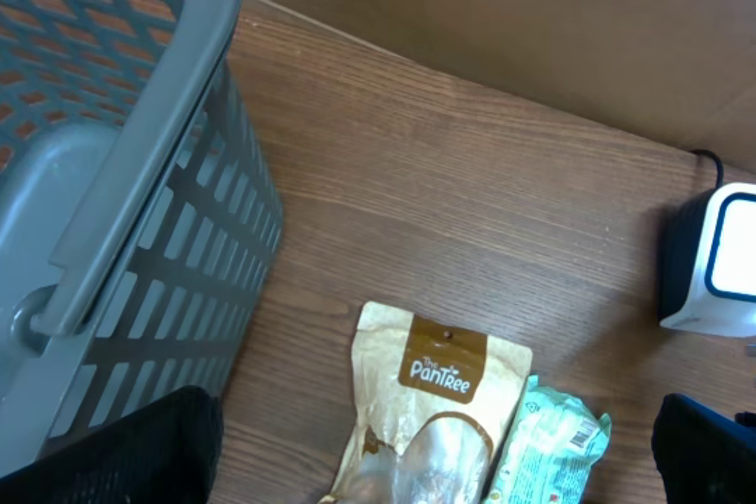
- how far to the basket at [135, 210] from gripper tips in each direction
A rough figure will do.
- 9 cm to the left / 2 cm up / 6 cm forward
